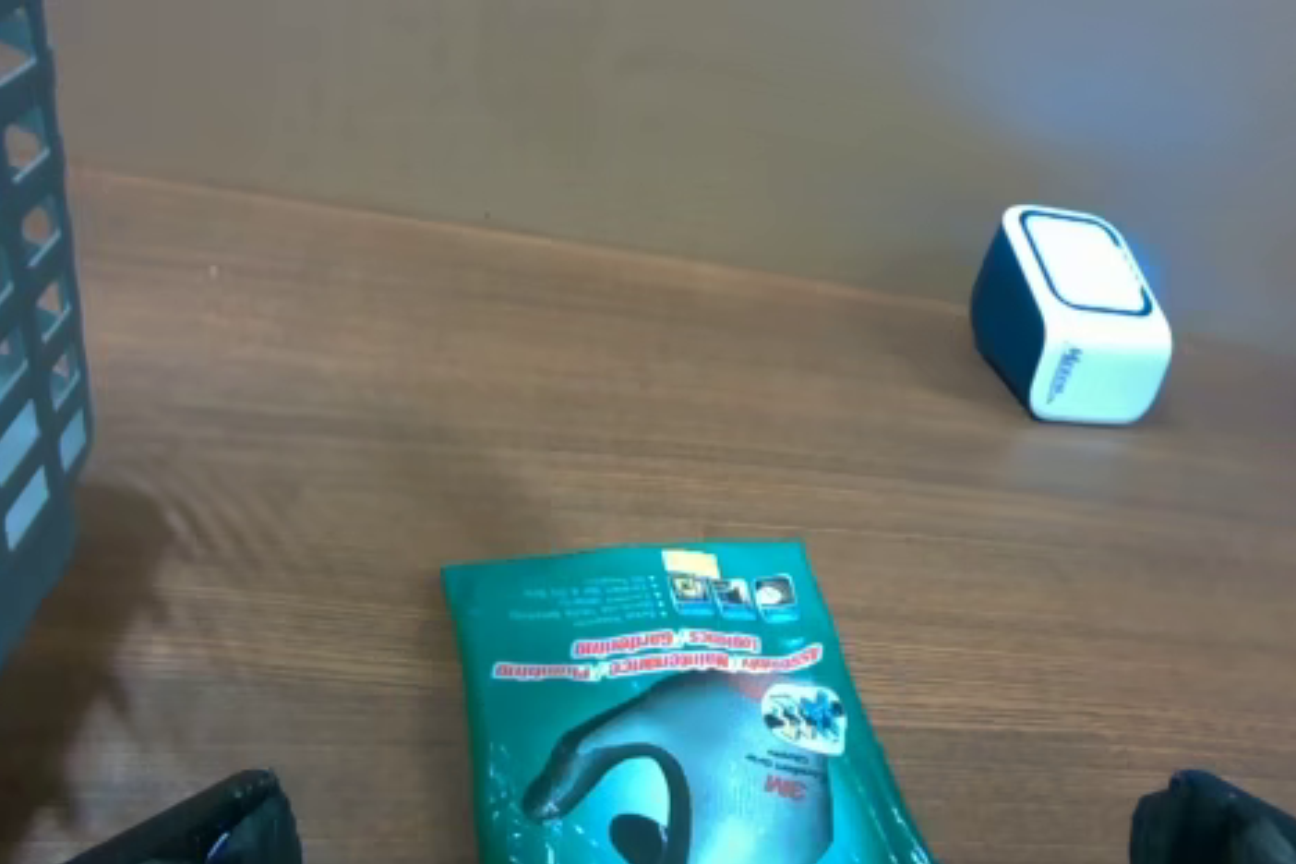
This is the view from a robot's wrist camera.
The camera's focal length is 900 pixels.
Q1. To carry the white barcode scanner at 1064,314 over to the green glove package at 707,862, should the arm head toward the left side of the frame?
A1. Yes.

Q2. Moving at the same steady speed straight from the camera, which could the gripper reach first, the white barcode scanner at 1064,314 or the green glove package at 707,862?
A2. The green glove package.

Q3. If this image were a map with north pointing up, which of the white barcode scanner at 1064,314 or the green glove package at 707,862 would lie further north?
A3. The white barcode scanner.

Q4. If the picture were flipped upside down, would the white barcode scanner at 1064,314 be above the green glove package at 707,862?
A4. No.

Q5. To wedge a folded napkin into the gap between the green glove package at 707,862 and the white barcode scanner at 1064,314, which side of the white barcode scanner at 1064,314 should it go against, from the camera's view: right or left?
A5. Left.

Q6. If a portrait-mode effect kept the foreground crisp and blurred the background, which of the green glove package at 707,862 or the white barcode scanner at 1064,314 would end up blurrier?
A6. The white barcode scanner.

